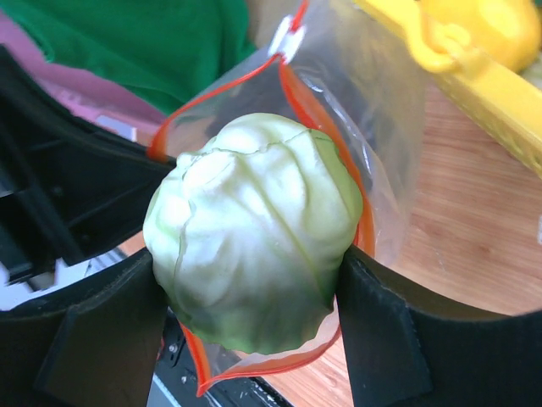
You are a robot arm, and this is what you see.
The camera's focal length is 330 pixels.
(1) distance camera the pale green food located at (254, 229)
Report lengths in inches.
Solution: 4.0
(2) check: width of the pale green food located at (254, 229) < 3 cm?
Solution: no
